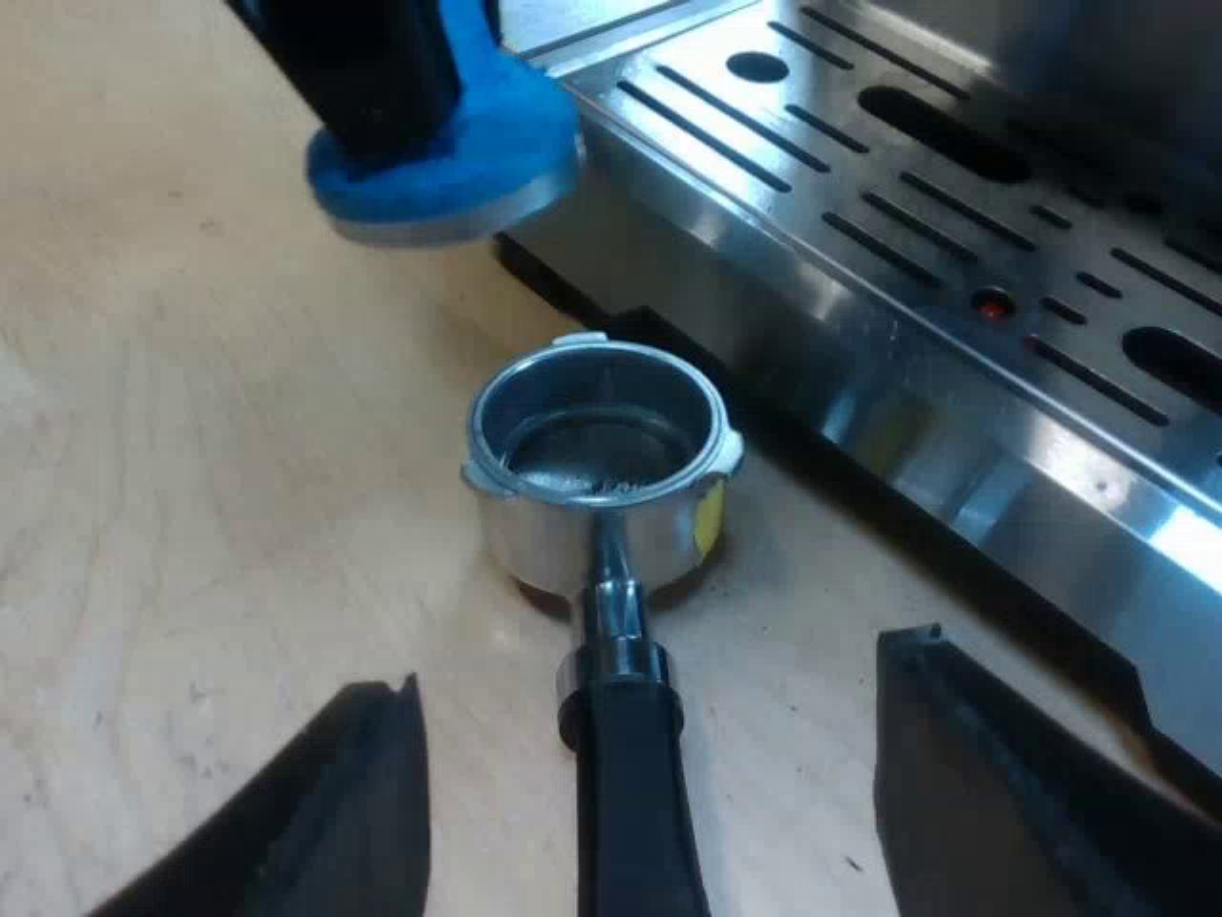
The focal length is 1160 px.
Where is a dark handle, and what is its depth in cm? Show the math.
Position in the image: (638, 868)
Edge pixels: (578, 807), (687, 796)
Size in pixels = sqrt((687 - 578)^2 + (807 - 796)^2) = 110 px
Physical size: about 2.0 cm
Distance from the camera = focal length * physical size / size in pixels = 1160 * 2.0 / 110 = 21.1 cm
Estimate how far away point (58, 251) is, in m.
0.357
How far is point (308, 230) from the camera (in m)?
0.373
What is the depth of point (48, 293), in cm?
34.4
